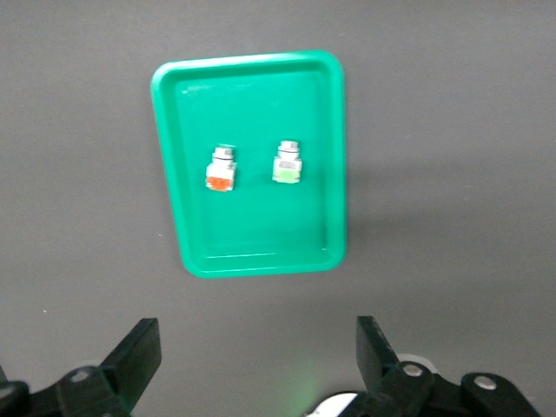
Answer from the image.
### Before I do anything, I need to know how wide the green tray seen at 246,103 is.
About 26.3 centimetres.

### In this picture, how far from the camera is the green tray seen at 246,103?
About 49.3 centimetres.

